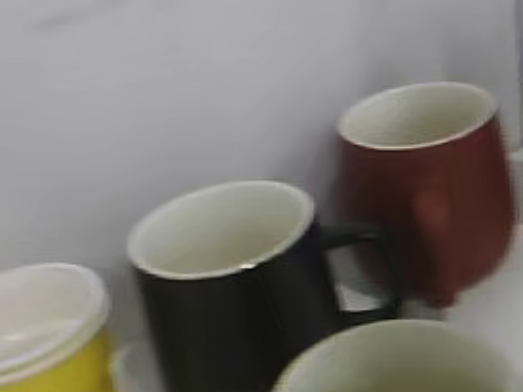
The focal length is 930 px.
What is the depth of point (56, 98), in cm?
43.1
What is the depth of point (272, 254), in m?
0.378
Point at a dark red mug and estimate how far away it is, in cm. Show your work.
Position in the image: (430, 187)
Edge pixels: (339, 210), (512, 181)
Size in the image = √((512 − 339)² + (210 − 181)²) = 175 px
Physical size ≈ 8.9 cm
Distance = focal length × physical size / size in the image = 930 × 8.9 / 175 = 47.3 cm
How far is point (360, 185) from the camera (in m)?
0.464
